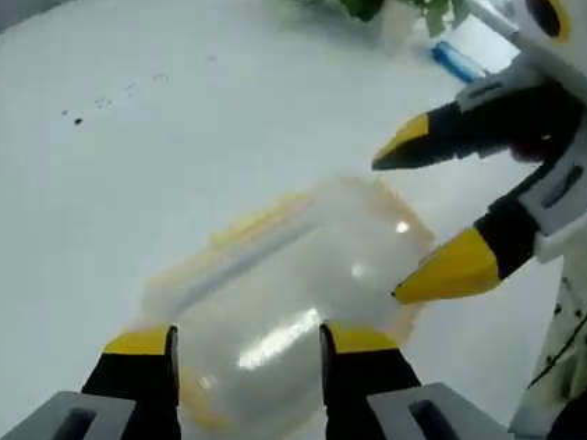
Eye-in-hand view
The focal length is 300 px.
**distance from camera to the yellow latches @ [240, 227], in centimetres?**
About 24.8cm

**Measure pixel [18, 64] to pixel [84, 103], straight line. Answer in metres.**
About 0.263m

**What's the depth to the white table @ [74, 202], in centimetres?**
About 21.9cm

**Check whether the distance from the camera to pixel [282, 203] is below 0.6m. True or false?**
True

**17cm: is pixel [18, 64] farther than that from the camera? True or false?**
True

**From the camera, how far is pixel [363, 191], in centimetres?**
About 29.7cm

